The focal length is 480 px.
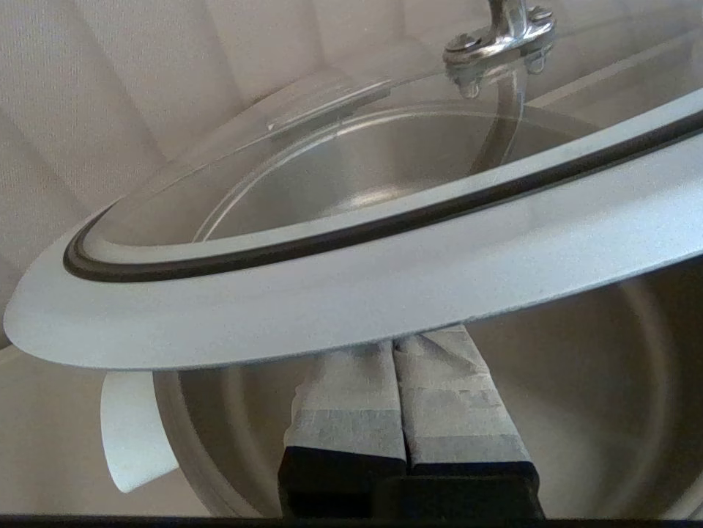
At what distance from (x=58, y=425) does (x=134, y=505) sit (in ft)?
0.342

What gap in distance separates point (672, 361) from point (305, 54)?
34.7 centimetres

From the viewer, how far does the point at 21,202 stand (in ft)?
1.228

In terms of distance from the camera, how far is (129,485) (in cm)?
24.9

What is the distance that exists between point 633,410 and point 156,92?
1.314 ft

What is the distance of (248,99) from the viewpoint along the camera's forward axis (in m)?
0.402

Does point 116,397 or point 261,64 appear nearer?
point 116,397

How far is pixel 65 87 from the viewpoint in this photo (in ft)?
1.116

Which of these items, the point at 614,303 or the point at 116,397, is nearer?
the point at 116,397

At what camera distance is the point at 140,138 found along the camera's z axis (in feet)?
1.259

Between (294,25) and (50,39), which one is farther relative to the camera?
(294,25)

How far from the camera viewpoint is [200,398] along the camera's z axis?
276 mm

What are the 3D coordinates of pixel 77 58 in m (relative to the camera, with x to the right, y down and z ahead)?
(-0.194, -0.145, 0.332)

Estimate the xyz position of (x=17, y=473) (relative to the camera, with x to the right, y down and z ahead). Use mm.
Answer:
(-253, 158, 348)

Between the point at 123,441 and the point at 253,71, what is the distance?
292 mm

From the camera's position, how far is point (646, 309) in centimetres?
31.6

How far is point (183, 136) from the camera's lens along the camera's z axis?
399 mm
